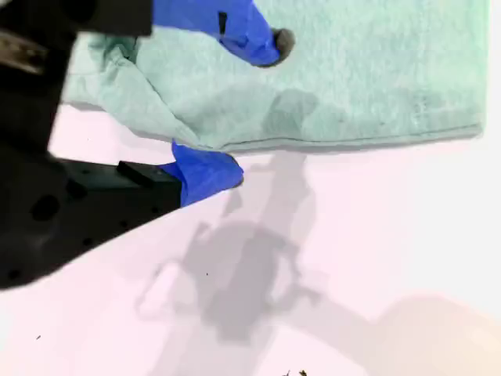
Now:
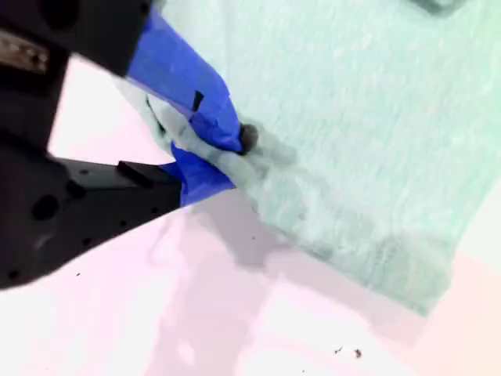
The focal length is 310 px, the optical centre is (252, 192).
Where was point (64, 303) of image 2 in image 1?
[28, 359]
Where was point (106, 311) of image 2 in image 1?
[72, 358]
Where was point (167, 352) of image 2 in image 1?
out of view
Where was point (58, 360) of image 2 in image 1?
out of view
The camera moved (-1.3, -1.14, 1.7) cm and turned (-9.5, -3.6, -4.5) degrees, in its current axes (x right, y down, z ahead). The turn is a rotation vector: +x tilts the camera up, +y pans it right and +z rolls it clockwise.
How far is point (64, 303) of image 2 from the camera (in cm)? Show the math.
In image 1: (28, 359)
Lens distortion: small
Without the rotation = (28, 359) rotated by (9.5, 3.6, 4.5) degrees = (60, 277)
Disparity in y = 277 - 303 = -26 px
Pixels from centre = 277 - 192 = 85 px
Depth = (focal length * move down - pixels from centre * move ahead) / disparity = (310 * (-1.14) - 85 * 1.7) / (-26) = (-353.4 - 144.5) / (-26) = -497.9 / (-26) = 19.1 cm
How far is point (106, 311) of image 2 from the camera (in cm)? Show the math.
In image 1: (72, 358)
Lens distortion: small
Without the rotation = (72, 358) rotated by (9.5, 3.6, 4.5) degrees = (99, 281)
Disparity in y = 281 - 311 = -30 px
Pixels from centre = 281 - 192 = 89 px
Depth = (focal length * move down - pixels from centre * move ahead) / disparity = (310 * (-1.14) - 89 * 1.7) / (-30) = (-353.4 - 151.3) / (-30) = -504.7 / (-30) = 16.8 cm
